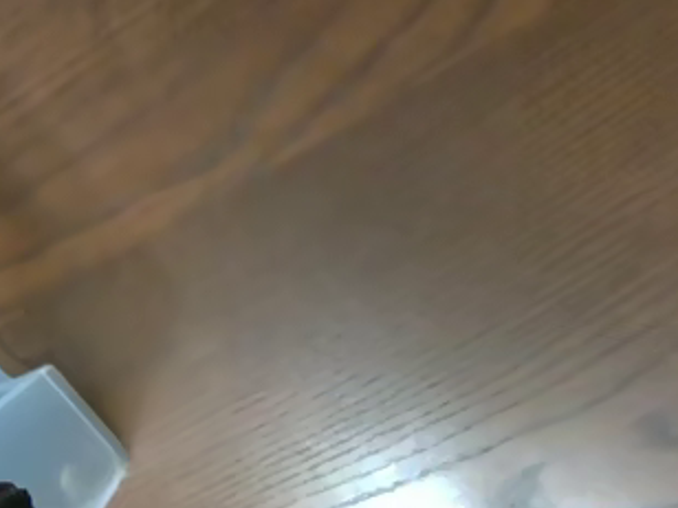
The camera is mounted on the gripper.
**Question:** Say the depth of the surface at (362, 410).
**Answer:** Maybe 33.5 cm.

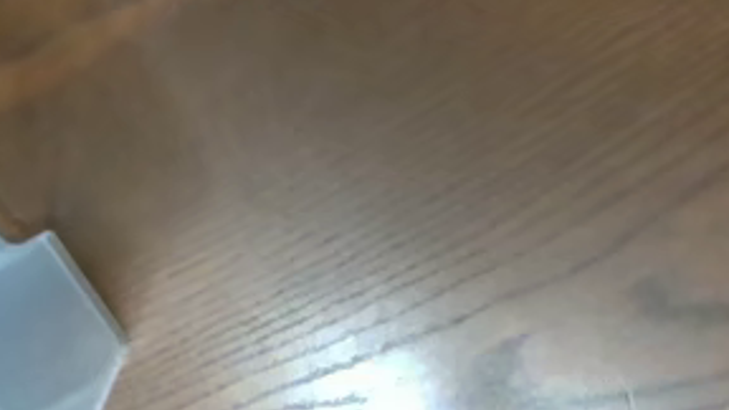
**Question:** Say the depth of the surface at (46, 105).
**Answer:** Maybe 32.7 cm.

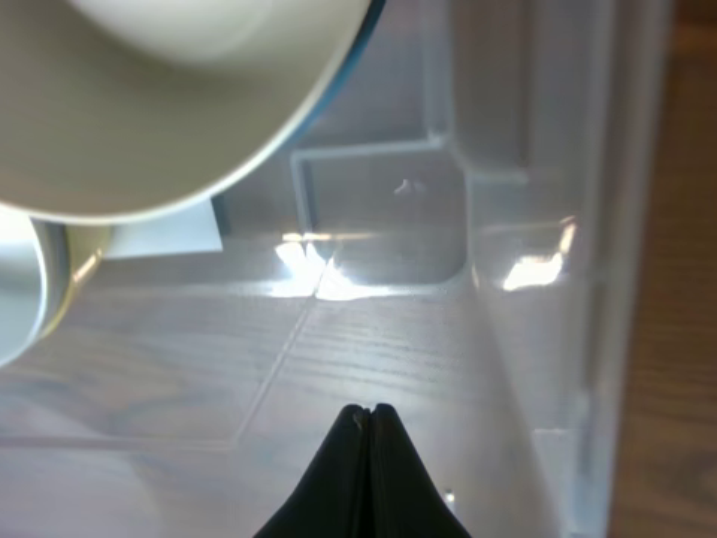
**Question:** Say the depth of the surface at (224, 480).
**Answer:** Maybe 30.3 cm.

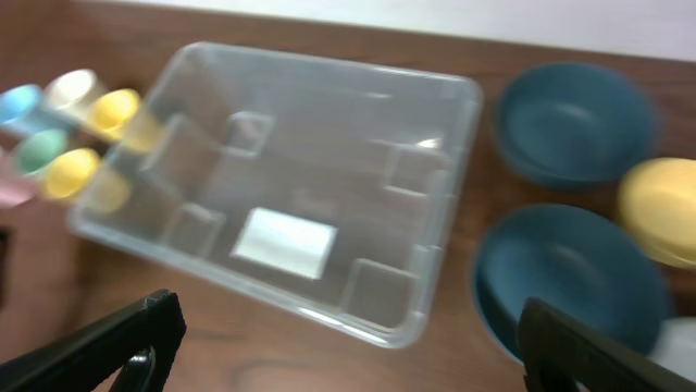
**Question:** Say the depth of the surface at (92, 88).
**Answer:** Maybe 54.7 cm.

